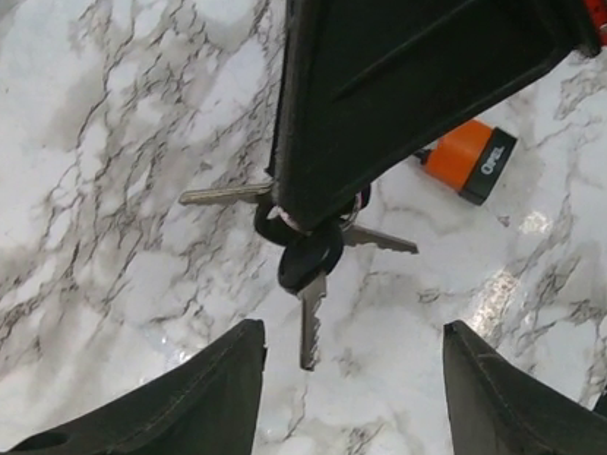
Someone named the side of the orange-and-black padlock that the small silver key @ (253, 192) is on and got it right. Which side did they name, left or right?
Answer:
left
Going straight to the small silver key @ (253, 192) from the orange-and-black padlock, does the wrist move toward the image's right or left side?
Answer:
left
